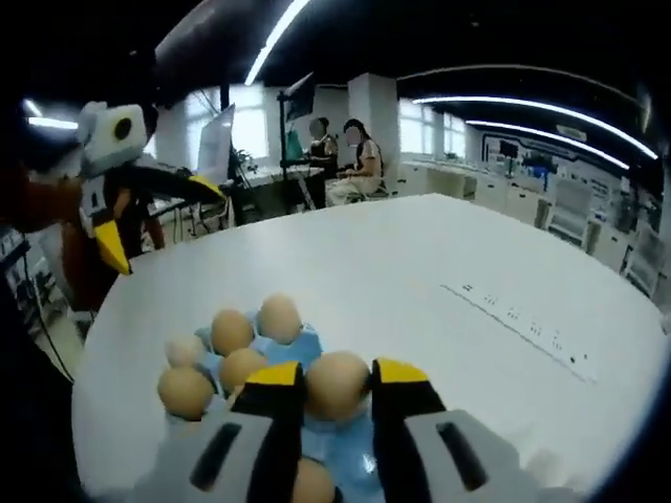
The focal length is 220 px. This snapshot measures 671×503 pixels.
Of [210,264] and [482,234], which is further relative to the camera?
[482,234]

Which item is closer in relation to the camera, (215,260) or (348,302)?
(348,302)

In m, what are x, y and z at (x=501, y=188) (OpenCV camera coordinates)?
(1.718, -0.751, 1.755)

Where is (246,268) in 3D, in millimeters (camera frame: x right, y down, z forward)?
(-153, 16, 351)

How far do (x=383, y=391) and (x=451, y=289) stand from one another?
25.3 centimetres

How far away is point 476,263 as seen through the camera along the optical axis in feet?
1.127

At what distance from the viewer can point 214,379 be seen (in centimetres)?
13.4

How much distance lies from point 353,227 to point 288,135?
1.409 meters

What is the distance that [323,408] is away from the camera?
8.9 centimetres

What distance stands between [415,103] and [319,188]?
4.292m

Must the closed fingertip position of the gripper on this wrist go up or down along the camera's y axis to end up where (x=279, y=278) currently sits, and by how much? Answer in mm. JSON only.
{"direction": "up", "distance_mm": 27}

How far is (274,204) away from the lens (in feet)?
6.857

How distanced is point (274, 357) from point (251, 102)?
4.626 m

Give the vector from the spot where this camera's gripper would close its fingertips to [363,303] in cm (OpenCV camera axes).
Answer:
(2.0, -0.1, 14.1)

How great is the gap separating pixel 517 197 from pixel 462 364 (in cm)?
233.8

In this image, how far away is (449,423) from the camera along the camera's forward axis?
4.7cm

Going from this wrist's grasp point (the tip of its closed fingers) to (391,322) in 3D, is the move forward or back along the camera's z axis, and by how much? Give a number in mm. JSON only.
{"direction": "forward", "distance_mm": 108}

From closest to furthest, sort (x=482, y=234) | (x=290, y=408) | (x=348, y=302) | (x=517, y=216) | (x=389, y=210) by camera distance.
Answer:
(x=290, y=408) → (x=348, y=302) → (x=482, y=234) → (x=389, y=210) → (x=517, y=216)

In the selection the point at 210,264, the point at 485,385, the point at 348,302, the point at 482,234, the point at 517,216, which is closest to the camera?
the point at 485,385

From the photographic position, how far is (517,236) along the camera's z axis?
46.4 centimetres

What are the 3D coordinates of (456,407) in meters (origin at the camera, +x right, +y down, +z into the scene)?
(0.099, 0.124, 0.134)

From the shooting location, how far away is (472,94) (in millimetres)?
3019

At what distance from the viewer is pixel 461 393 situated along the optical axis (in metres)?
0.145

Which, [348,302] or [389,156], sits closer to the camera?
[348,302]

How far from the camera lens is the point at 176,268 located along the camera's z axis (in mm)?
354

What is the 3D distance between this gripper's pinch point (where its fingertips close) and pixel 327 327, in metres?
0.110

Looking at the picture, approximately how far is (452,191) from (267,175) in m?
2.650
